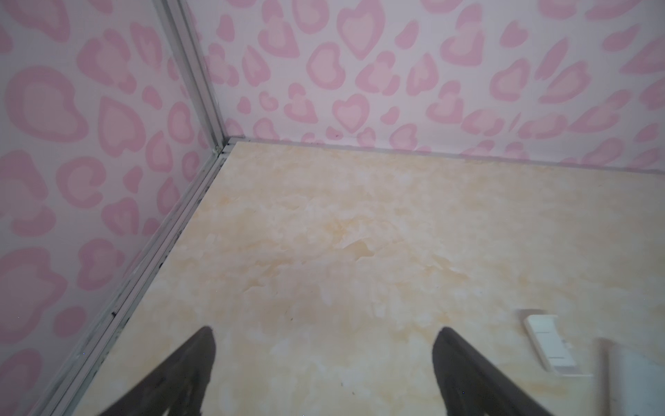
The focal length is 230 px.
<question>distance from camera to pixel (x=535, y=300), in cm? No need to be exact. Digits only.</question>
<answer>28</answer>
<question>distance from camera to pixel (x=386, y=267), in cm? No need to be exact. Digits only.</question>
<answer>31</answer>
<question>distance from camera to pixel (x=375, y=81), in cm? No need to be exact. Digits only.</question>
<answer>42</answer>
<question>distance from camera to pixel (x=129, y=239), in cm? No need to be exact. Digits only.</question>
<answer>35</answer>
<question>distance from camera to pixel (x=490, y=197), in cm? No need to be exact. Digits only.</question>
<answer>39</answer>
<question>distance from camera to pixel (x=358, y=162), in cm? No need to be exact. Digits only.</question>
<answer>45</answer>
